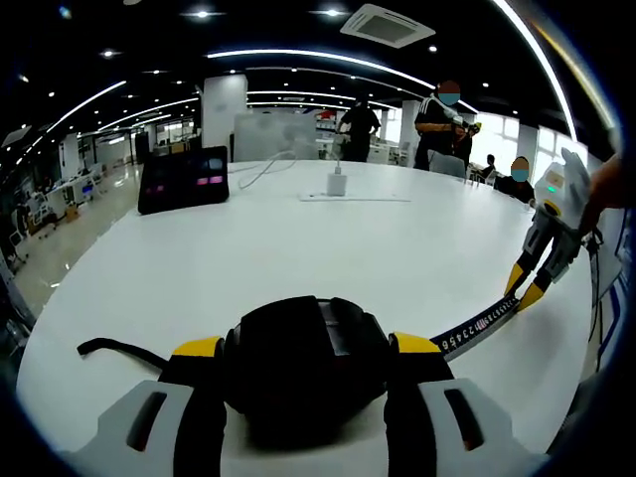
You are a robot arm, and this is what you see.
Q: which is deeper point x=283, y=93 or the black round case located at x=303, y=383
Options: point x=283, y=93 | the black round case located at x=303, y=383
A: point x=283, y=93
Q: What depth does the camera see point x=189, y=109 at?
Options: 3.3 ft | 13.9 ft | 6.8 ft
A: 13.9 ft
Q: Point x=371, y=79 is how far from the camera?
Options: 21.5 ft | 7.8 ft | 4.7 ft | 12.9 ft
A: 12.9 ft
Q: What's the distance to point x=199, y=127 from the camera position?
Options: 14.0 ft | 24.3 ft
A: 14.0 ft
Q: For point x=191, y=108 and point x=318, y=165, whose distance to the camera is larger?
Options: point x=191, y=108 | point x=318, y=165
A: point x=191, y=108
